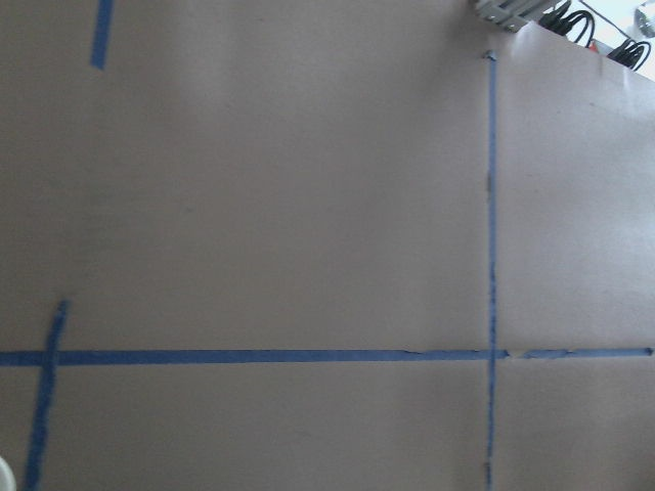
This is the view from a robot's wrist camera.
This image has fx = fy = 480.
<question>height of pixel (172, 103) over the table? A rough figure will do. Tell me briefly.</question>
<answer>It's 0.00 meters up.</answer>
